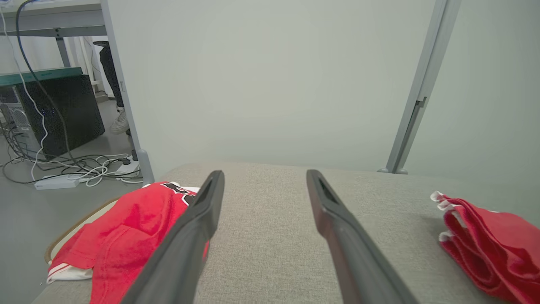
Estimate the distance between the camera and the spot at <39, 153>.
a: 45.3in b: 27.2in
Answer: a
Please tell me the depth of the spot at <57, 131> as seen from the camera.
a: 80.8in b: 25.8in c: 45.6in
Answer: c
Tell me how far it is between the spot at <39, 153> and the spot at <57, 131>.
a: 14.6in b: 6.7in
Answer: b
Tell me the distance from the camera to the spot at <453, 138>.
a: 27.2in b: 14.2in
Answer: a
At what distance from the camera does the spot at <277, 54> appear?
a: 63.4in b: 25.0in c: 39.8in
Answer: b
